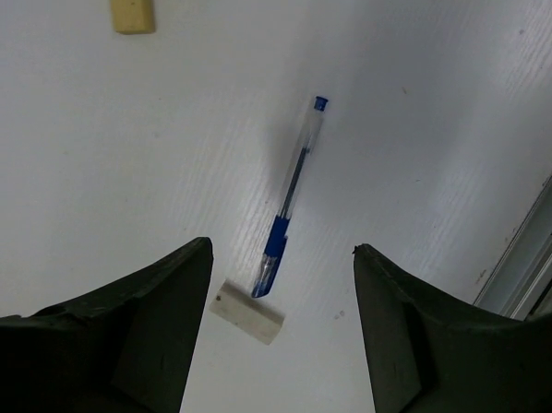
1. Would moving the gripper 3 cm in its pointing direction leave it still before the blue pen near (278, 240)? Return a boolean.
True
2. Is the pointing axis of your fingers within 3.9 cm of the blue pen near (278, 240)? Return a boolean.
False
